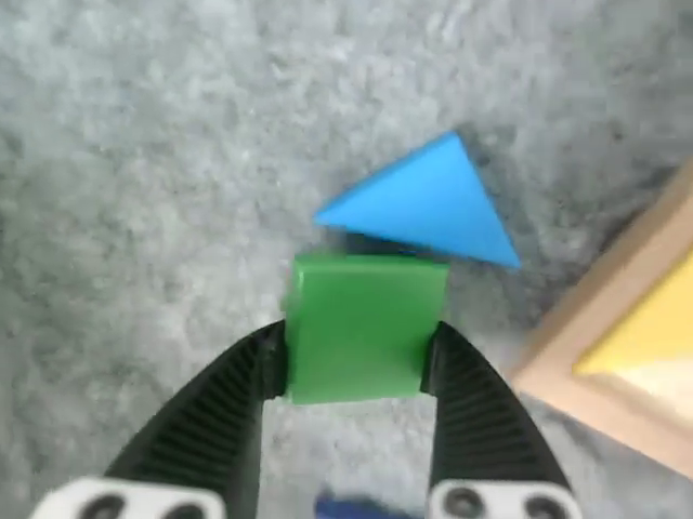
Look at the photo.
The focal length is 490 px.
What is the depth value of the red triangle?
not in this picture
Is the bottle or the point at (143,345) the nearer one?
not found
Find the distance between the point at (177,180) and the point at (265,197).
2.1 cm
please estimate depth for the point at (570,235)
11.5 cm
